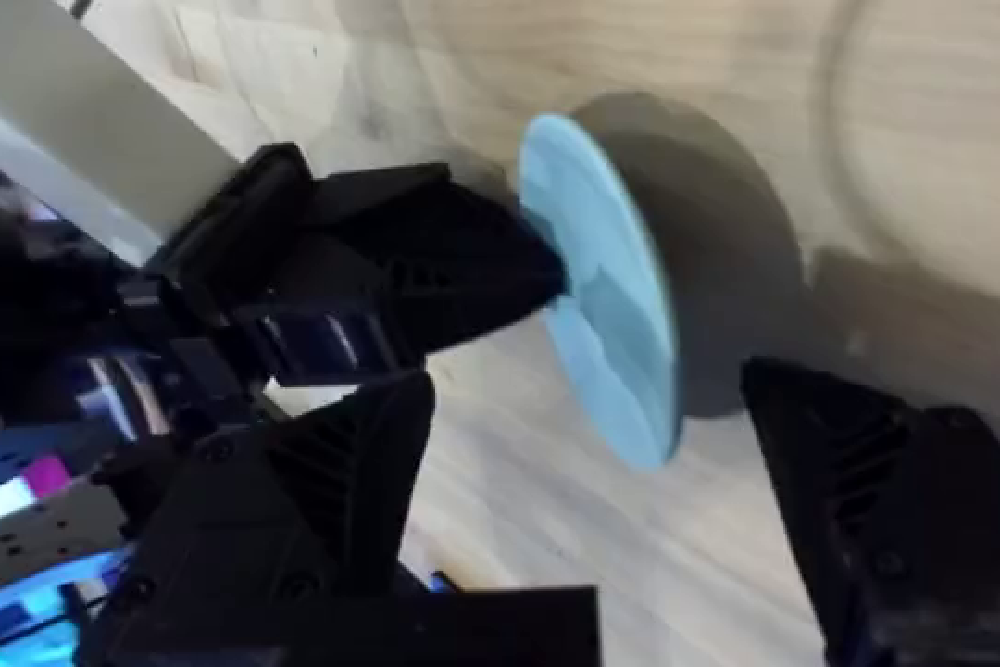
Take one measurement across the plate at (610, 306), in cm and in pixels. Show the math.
Actual size: about 10.7 cm
Edge pixels: (560, 116), (648, 468)
Apparent size = sqrt((648 - 560)^2 + (468 - 116)^2) = 363 px
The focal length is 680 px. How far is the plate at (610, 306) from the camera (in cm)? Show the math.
Distance = focal length * actual size / apparent size = 680 * 10.7 / 363 = 20.0 cm
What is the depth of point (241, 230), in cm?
22.4
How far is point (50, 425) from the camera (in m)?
0.29
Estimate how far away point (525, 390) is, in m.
0.32
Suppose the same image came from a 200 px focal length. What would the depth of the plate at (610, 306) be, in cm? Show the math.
Distance = focal length * actual size / apparent size = 200 * 10.7 / 363 = 5.9 cm
